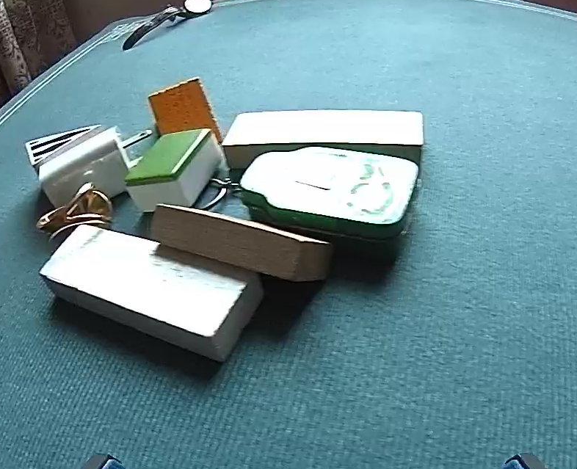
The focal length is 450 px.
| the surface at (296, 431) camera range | 12.0 cm. |
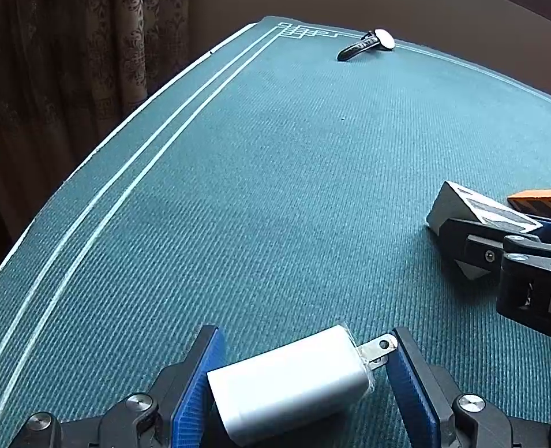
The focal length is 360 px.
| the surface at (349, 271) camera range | 15.5 cm. |
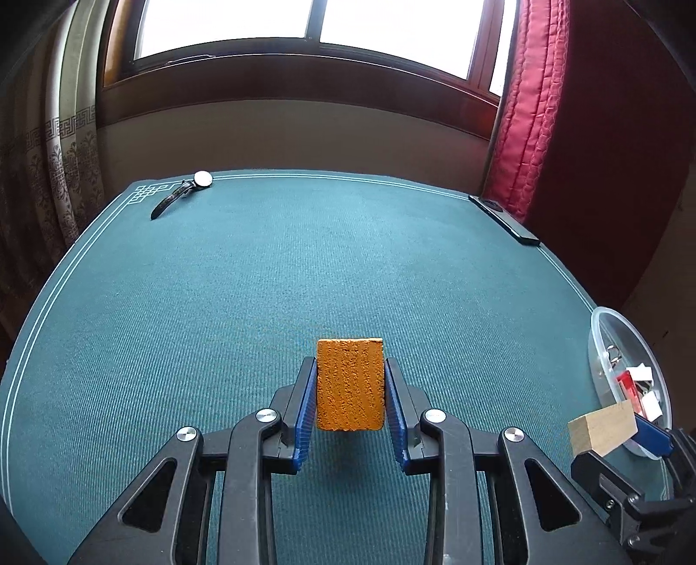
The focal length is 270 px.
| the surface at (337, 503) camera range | 10.7 cm. |
